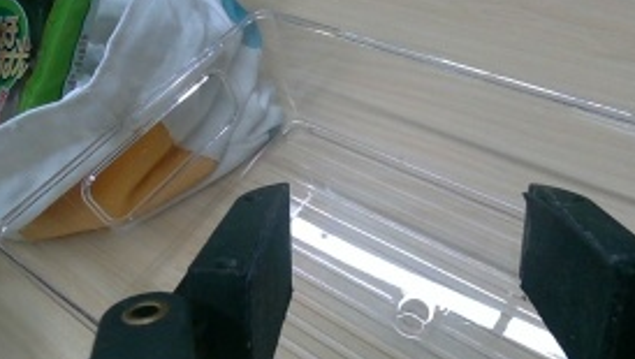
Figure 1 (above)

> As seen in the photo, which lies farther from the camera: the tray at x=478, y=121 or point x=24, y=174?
the tray at x=478, y=121
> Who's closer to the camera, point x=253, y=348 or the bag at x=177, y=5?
point x=253, y=348
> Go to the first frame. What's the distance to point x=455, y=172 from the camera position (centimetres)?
approximately 26.2 cm
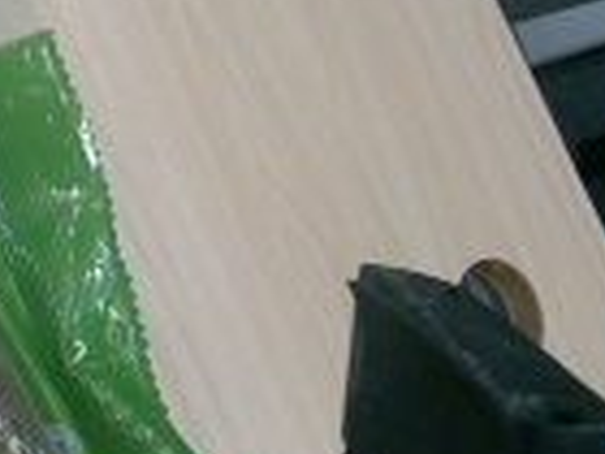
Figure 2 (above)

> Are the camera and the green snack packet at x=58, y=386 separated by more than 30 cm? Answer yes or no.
no
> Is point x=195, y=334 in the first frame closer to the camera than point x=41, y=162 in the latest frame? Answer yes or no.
yes
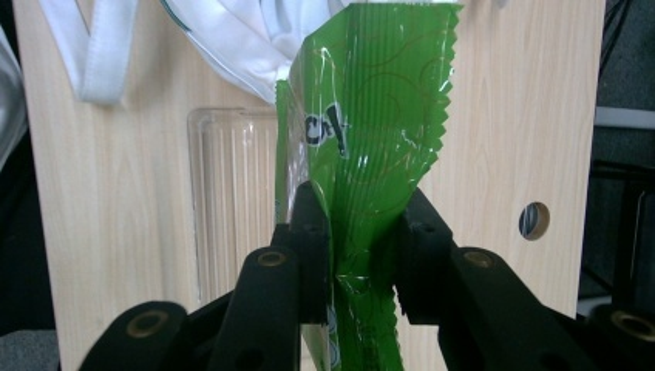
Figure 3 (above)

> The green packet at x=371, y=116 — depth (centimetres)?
approximately 6.2 cm
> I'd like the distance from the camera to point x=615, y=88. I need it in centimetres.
approximately 119.4 cm
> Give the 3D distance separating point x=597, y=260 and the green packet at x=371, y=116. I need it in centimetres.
approximately 162.6 cm
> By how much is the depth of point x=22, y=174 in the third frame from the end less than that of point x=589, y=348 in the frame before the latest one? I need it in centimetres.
23.6 cm
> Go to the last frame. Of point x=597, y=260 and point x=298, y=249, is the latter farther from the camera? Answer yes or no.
no
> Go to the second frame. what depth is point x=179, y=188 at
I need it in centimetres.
approximately 35.5 cm
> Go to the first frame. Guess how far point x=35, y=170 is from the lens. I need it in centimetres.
approximately 22.3 cm
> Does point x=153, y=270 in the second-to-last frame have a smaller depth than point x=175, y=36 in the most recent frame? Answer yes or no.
no
